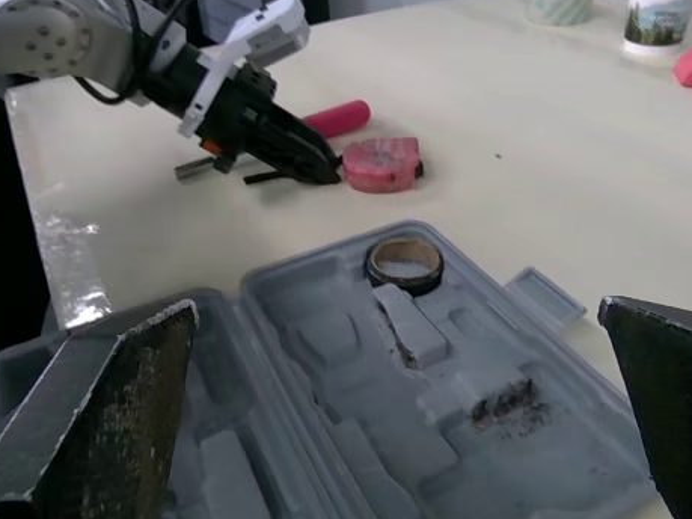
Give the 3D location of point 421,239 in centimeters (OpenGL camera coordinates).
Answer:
(4.4, 1.1, -34.7)

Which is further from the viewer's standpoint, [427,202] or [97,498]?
[427,202]

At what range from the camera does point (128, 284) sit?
1.193 ft

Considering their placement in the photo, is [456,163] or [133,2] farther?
[456,163]

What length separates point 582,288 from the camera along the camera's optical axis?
0.330 metres

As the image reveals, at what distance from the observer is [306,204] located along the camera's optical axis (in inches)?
16.69

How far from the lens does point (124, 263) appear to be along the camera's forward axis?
15.06 inches

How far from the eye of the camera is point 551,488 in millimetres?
219

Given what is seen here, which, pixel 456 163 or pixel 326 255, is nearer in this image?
pixel 326 255

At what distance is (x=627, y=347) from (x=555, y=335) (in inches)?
7.42

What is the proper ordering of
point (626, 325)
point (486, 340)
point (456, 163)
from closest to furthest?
point (626, 325)
point (486, 340)
point (456, 163)

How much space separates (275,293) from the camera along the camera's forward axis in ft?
1.064

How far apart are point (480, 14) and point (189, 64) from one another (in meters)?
0.561

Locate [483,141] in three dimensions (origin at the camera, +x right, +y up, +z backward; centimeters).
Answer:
(11.2, 9.5, -48.9)

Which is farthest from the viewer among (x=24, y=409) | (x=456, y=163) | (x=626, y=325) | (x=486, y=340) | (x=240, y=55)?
(x=456, y=163)

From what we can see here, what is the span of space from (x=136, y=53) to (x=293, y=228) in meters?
0.147

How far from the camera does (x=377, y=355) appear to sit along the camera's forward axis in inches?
11.01

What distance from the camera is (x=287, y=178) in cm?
45.5

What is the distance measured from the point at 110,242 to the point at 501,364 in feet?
0.900

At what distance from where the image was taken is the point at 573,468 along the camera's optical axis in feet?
0.737

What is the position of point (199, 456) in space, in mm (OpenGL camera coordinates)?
(-60, -81, -240)

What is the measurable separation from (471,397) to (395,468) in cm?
4.6

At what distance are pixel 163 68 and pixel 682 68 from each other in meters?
0.463
